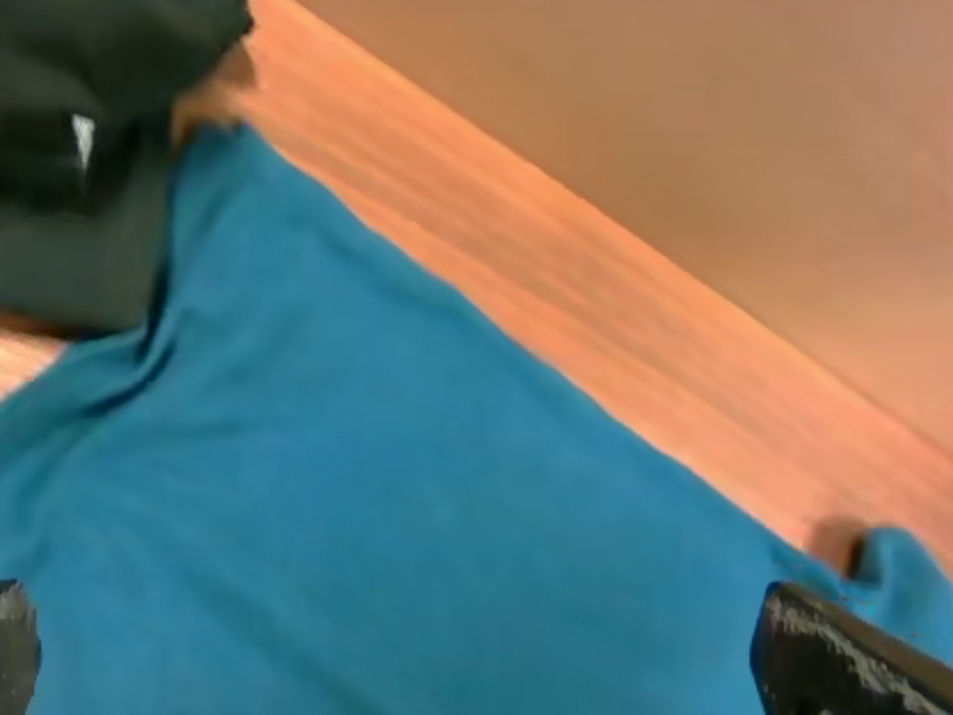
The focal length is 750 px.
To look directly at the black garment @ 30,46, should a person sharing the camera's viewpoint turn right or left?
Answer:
left
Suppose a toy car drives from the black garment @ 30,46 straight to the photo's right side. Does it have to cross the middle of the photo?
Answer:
yes
